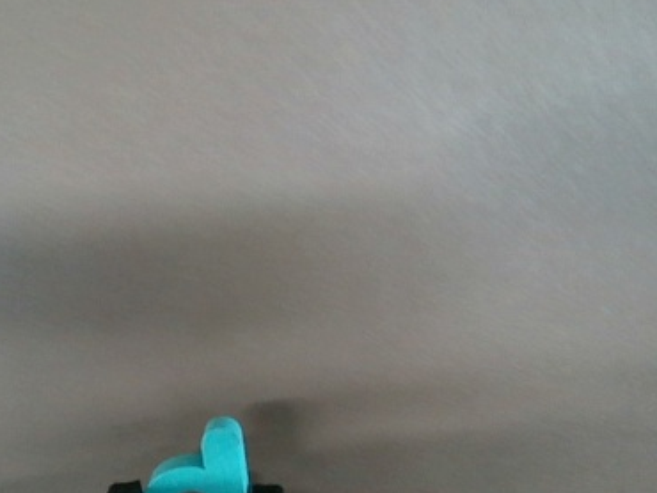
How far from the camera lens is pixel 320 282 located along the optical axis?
0.161 metres

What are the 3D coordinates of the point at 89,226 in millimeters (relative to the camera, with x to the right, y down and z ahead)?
(-56, -5, 156)

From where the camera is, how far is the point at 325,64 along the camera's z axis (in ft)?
0.509

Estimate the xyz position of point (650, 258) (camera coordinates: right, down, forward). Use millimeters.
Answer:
(71, 3, 163)

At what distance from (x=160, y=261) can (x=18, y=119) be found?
47 millimetres

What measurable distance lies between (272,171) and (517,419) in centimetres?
8.1

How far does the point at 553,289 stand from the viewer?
0.163 m

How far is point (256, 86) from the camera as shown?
0.155 m

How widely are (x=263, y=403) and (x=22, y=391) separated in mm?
59

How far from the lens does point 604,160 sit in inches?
6.32

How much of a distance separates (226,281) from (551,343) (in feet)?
0.249

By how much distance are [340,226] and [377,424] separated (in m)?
0.048

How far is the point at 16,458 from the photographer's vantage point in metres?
0.162

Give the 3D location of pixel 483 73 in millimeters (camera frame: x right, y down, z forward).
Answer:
(33, -38, 157)

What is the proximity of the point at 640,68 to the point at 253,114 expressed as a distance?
0.277 ft

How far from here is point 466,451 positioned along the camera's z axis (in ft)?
0.546

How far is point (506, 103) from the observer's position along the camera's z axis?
158mm

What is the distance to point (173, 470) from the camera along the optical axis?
0.470 feet
